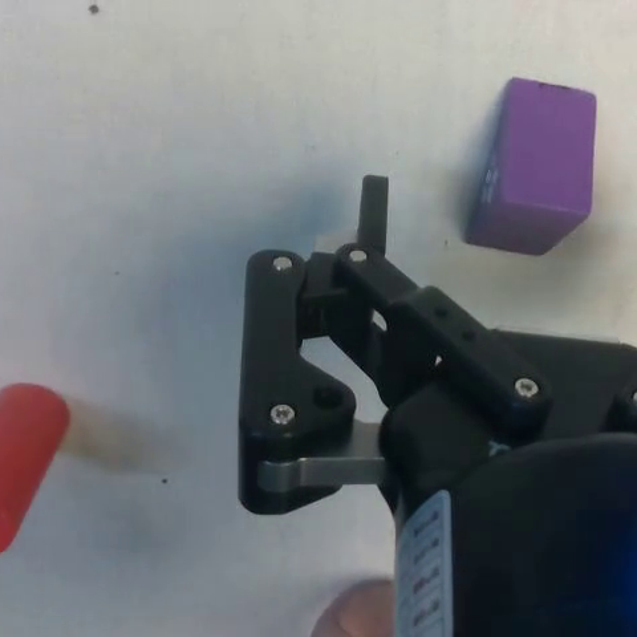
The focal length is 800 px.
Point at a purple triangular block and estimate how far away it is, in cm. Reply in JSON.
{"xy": [531, 167], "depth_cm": 24.6}
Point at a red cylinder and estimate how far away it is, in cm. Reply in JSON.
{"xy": [15, 458], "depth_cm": 27.4}
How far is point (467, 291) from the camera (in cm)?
29.5
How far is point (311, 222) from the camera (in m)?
0.276
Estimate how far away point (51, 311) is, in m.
0.289
